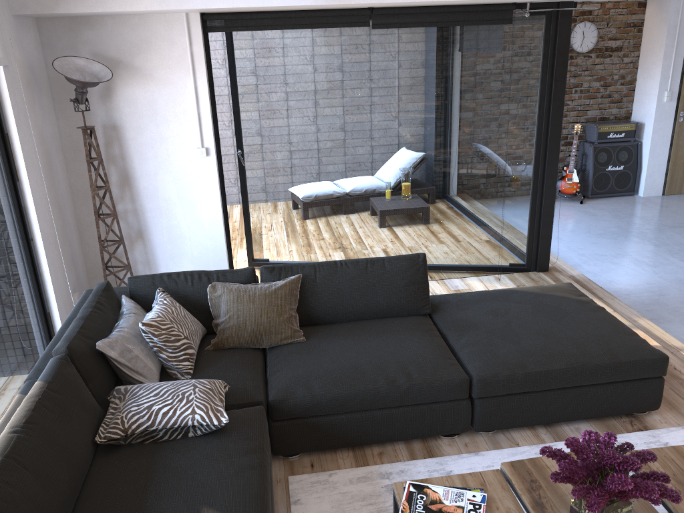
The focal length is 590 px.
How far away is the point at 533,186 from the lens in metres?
4.68

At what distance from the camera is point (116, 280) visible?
430 cm

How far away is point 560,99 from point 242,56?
2464 millimetres

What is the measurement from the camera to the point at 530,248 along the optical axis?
486cm

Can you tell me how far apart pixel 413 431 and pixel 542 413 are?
2.14 feet

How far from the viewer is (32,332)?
340 cm

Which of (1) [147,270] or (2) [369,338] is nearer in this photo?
(2) [369,338]

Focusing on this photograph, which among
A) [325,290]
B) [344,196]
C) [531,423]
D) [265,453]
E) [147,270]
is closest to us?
[265,453]

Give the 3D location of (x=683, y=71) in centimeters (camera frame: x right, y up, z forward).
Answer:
(416, 237, 721)

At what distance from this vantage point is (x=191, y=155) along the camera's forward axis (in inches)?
160

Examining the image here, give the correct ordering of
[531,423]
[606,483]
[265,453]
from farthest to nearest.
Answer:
1. [531,423]
2. [265,453]
3. [606,483]

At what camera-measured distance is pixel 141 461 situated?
2258mm

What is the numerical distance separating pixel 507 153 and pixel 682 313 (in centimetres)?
181

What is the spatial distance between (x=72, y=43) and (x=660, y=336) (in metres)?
4.29

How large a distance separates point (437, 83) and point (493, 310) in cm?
201

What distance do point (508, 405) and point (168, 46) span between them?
2.99 m

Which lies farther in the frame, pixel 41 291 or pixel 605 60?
pixel 605 60

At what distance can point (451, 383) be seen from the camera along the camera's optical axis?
2784mm

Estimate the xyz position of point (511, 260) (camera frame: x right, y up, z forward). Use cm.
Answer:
(141, 5, 494)

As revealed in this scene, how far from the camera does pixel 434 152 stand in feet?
15.5

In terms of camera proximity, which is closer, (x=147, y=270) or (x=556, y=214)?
(x=147, y=270)

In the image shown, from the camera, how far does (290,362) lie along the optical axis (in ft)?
9.62

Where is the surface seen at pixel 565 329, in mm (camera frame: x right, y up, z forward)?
(1180, -338, 3127)
